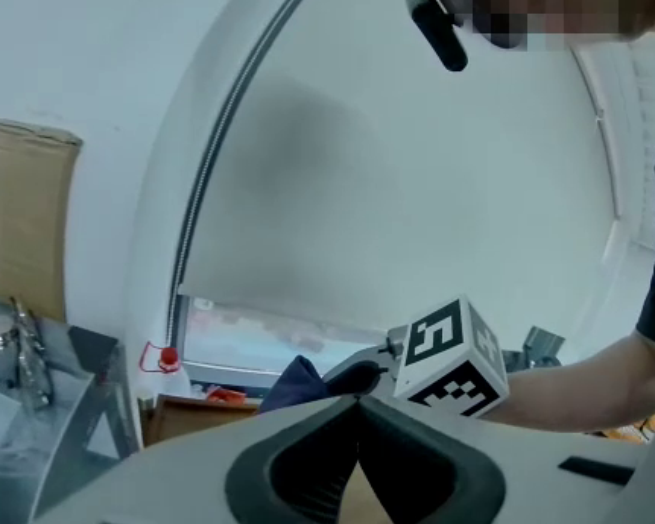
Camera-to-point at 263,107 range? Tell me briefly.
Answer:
Close to 41.3 cm.
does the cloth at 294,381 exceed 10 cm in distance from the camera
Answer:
yes
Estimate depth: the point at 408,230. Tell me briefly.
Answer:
About 58.7 cm from the camera.
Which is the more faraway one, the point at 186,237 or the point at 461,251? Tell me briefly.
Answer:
The point at 461,251 is more distant.
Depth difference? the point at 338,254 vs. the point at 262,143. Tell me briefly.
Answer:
The point at 338,254 sits 11.2 cm further back.
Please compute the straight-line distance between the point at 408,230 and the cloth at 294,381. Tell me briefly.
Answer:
roughly 48.7 cm
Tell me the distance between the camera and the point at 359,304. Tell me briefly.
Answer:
Roughly 60.0 cm.
